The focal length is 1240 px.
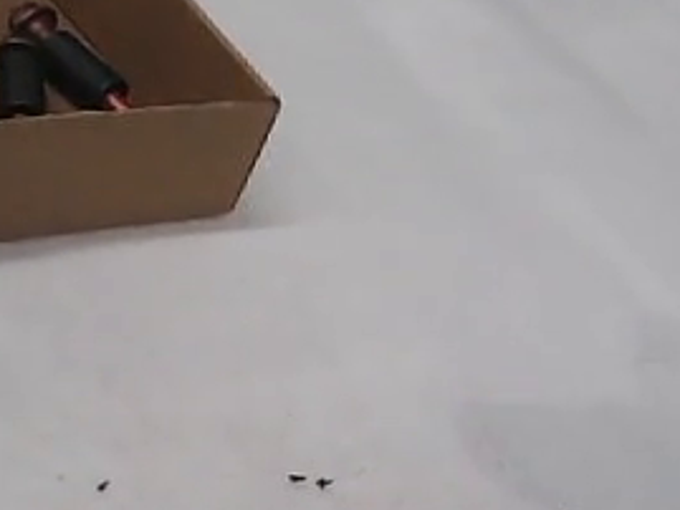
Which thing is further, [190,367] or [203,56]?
[203,56]

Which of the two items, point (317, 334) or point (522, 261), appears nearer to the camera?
point (317, 334)

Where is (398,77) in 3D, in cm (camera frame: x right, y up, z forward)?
(2.7, 8.3, 58.6)

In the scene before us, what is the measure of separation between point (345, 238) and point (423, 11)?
0.753 ft

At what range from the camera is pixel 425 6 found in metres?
0.66

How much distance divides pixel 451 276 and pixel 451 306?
0.02 meters

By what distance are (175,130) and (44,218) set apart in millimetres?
50

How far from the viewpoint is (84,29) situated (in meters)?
0.49

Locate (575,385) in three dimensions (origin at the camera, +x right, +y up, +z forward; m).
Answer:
(0.083, -0.047, 0.451)

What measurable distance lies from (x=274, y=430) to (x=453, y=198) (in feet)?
0.59

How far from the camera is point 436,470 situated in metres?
0.39

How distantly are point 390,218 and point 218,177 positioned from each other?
0.09 metres

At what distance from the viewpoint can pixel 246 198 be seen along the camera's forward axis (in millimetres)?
458

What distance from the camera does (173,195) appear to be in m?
0.42

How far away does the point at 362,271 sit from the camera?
45.2 centimetres

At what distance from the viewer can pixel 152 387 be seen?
0.36 meters

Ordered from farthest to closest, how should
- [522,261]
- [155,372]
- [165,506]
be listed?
1. [522,261]
2. [155,372]
3. [165,506]

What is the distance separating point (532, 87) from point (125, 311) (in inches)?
12.47

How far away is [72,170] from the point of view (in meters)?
0.38

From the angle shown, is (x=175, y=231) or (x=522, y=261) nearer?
(x=175, y=231)

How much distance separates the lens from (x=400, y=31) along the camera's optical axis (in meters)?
0.63

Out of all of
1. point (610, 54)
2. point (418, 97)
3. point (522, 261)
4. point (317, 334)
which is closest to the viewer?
point (317, 334)

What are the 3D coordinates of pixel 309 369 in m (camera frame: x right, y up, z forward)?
(-0.010, -0.037, 0.397)
